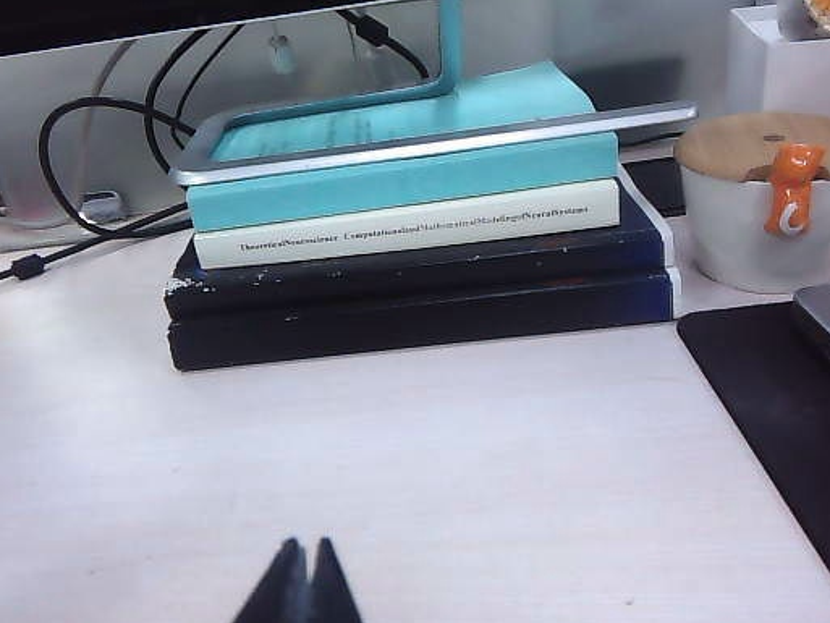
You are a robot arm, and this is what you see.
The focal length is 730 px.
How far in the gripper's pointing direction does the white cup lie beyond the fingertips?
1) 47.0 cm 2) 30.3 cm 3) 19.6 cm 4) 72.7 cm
2
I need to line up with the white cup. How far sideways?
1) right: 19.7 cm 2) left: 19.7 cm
1
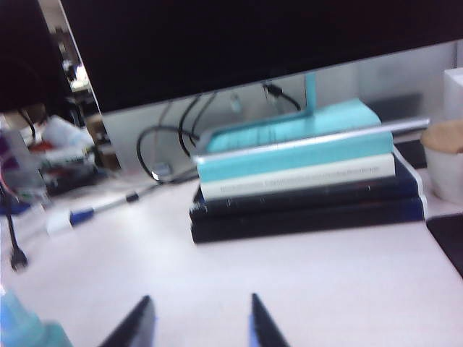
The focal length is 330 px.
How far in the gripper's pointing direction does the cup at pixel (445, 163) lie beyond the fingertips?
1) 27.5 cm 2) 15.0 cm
1
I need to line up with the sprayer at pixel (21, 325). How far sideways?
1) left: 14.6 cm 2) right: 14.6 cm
1
